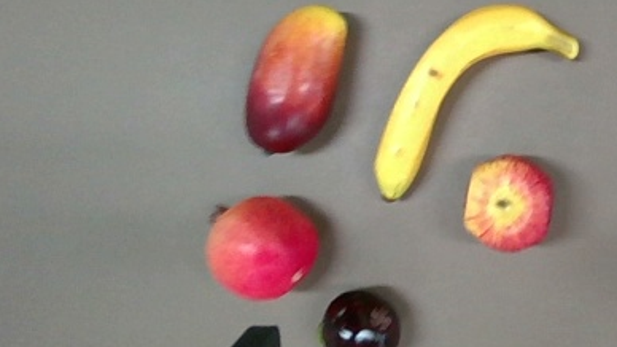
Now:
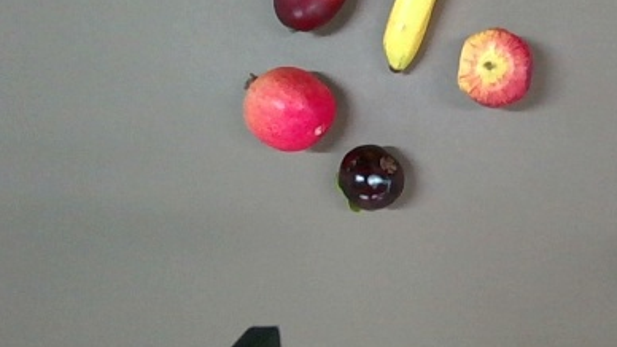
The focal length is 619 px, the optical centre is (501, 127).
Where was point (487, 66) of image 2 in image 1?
[500, 205]
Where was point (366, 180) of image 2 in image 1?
[354, 337]
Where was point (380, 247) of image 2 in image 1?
out of view
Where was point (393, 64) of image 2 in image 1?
[386, 193]
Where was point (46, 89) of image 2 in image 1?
out of view
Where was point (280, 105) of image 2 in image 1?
[249, 251]
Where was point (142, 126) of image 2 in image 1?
[89, 259]
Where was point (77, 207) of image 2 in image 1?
out of view
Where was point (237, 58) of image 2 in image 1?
[203, 179]
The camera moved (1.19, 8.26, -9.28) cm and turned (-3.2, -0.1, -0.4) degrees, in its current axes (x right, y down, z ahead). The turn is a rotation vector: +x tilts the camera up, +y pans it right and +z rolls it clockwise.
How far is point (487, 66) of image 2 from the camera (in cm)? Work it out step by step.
In image 1: (500, 205)
Lens distortion: small
With the camera's turn undone = (500, 205) rotated by (3.2, 0.1, 0.4) degrees = (501, 170)
Disparity in y = 170 − 66 = 104 px
Pixels from centre = 170 − 127 = 43 px
Depth = (focal length × move down − pixels from centre × move ahead) ÷ disparity = (619 × 8.26 − 43 × (-9.28)) ÷ 104 = (5112.94 − (-399.04)) ÷ 104 = 5511.98 ÷ 104 = 53.0 cm
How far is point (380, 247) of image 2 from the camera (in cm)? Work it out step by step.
In image 1: out of view, so can't triangulate
Estimated depth ≈ 60.8 cm
